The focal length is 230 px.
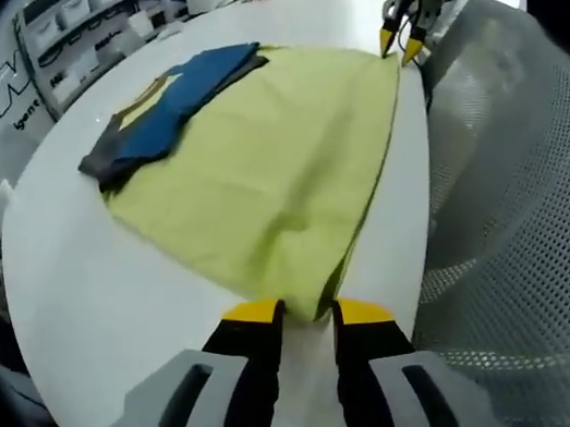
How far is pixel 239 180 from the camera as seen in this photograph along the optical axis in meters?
0.182

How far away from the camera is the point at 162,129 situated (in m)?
0.226

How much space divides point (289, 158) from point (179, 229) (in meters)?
0.105

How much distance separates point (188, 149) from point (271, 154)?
0.302 feet

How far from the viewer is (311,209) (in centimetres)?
15.9

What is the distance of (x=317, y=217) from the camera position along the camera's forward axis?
0.510 ft

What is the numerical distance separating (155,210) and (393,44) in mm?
458

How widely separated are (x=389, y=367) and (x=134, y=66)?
2.904ft

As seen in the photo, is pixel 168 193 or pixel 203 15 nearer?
pixel 168 193

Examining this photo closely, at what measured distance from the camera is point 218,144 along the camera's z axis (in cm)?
21.1

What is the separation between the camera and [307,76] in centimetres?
25.7

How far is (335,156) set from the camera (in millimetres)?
180

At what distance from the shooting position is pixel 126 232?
17.7 cm

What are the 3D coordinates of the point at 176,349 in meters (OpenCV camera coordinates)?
(-0.075, 0.091, 0.123)

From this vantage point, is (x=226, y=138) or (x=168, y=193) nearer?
(x=168, y=193)

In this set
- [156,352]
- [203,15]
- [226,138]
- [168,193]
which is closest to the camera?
[156,352]

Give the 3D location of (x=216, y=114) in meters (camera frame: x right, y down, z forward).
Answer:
(-0.081, -0.110, 0.239)

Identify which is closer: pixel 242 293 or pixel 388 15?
pixel 242 293

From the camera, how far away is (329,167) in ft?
0.576

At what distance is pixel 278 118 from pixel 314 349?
0.201 m

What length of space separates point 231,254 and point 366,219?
9.4 cm

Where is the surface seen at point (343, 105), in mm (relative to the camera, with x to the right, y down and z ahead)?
(59, -111, 214)

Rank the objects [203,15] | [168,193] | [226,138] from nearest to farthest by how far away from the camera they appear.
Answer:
[168,193], [226,138], [203,15]
